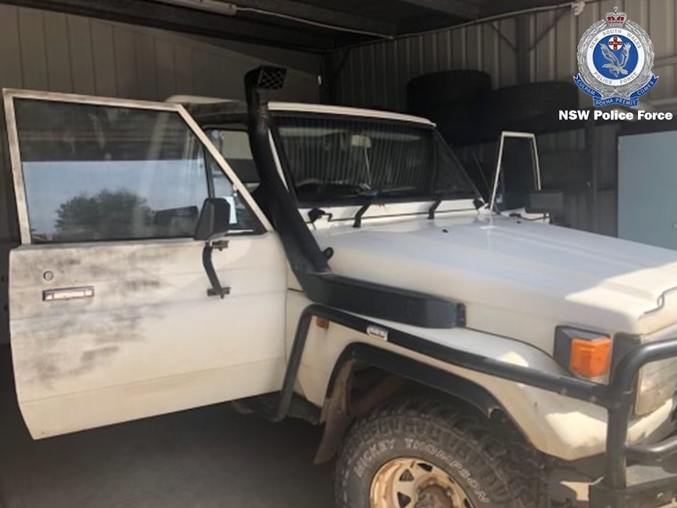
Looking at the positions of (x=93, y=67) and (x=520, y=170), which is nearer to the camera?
(x=520, y=170)

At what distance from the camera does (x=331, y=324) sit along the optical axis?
9.29 ft

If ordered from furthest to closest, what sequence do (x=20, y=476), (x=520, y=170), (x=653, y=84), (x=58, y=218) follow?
(x=653, y=84)
(x=520, y=170)
(x=20, y=476)
(x=58, y=218)

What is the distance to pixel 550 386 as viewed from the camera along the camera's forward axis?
2150mm

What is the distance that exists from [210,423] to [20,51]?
5.14m

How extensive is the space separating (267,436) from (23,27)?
18.7 ft

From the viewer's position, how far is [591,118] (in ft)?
23.9

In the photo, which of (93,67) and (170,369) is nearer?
(170,369)

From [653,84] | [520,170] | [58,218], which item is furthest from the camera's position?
[653,84]

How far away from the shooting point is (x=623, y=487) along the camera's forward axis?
2.08 meters

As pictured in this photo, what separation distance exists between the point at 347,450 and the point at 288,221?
1.11 m

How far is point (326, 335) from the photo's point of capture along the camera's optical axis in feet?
9.37

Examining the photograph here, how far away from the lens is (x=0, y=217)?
7086 mm

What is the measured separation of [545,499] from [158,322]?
1740 mm

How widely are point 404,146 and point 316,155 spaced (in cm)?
75

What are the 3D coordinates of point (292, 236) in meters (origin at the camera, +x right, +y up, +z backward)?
(-0.22, 0.08, -3.07)

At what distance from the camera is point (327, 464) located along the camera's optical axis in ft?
12.4

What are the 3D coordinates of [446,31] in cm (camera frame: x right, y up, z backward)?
(152, 315, -899)

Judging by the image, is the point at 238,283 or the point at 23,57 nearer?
the point at 238,283

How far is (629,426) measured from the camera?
2.21 meters

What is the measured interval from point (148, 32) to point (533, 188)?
17.1 ft

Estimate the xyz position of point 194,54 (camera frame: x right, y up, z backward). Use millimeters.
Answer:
(-1939, 2684, -8578)

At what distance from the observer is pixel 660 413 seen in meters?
2.37
